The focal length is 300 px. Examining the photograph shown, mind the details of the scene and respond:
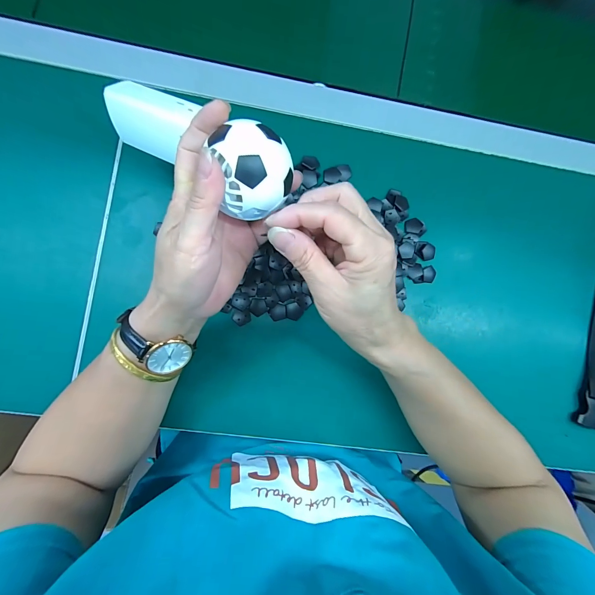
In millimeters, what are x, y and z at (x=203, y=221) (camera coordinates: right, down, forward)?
(-58, -47, 183)

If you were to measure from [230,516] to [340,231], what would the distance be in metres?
0.195

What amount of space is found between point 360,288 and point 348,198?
6.1 cm

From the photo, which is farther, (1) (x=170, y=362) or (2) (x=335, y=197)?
(1) (x=170, y=362)

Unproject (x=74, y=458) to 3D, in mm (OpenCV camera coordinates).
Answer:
(-167, 121, 223)

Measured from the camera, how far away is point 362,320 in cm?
19.4

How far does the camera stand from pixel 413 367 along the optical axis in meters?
0.219

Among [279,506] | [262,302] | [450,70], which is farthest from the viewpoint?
[450,70]

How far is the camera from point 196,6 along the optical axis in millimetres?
450

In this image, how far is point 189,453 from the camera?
32.9 centimetres

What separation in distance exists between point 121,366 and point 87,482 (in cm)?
9.6

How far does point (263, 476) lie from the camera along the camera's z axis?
227 mm

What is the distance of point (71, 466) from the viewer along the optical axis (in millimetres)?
222

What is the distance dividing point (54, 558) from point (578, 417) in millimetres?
479

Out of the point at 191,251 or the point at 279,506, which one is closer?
the point at 191,251

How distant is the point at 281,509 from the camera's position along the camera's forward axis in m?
0.209

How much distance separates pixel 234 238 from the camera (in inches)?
9.22

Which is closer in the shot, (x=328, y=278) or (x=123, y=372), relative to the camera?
(x=328, y=278)

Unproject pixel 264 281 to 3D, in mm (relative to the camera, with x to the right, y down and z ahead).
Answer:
(-35, -16, 310)

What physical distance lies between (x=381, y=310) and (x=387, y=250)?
0.129 feet

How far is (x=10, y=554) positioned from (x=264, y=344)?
214 mm

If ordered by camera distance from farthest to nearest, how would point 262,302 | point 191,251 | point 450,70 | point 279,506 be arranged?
1. point 450,70
2. point 262,302
3. point 279,506
4. point 191,251

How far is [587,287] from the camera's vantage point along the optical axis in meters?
0.355
